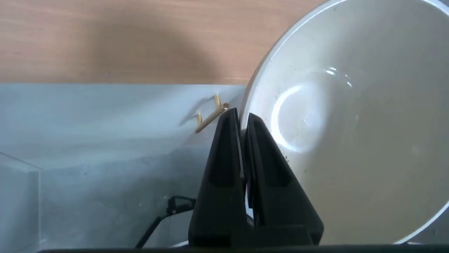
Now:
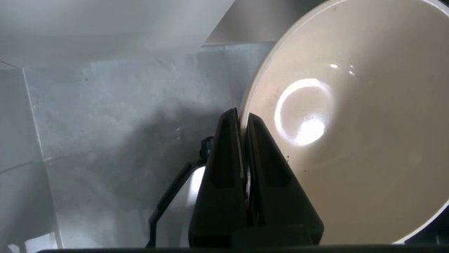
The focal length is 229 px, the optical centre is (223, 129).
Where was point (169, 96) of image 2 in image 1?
[146, 184]
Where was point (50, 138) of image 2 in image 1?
[49, 221]
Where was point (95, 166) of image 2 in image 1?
[82, 245]
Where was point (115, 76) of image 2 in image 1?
[107, 171]
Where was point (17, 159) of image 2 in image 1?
[25, 240]
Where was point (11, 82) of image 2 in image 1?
[32, 180]
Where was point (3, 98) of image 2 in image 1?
[27, 192]
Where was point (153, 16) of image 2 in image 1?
[144, 146]
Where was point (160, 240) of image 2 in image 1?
out of view
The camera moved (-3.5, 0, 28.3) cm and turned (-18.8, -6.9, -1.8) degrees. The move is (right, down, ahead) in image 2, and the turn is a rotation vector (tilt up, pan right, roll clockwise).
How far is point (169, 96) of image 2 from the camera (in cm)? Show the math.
In image 1: (146, 184)
Lens distortion: small
Corrected for the turn = (146, 184) rotated by (18.8, 6.9, 1.8) degrees = (177, 105)
Disparity in y = 105 - 96 = 9 px, too small to triangulate
Depth: about 69.1 cm
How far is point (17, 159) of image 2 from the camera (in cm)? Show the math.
In image 1: (25, 240)
Lens distortion: small
Corrected for the turn = (25, 240) rotated by (18.8, 6.9, 1.8) degrees = (81, 147)
Disparity in x = 81 - 17 = 64 px
Pixels from centre = 81 - 223 = -142 px
Depth = (focal length * move right - pixels from centre * move ahead) / disparity = (229 * (-3.5) - (-142) * 28.3) / 64 = (-801.5 - (-4018.6)) / 64 = 3217.1 / 64 = 50.3 cm
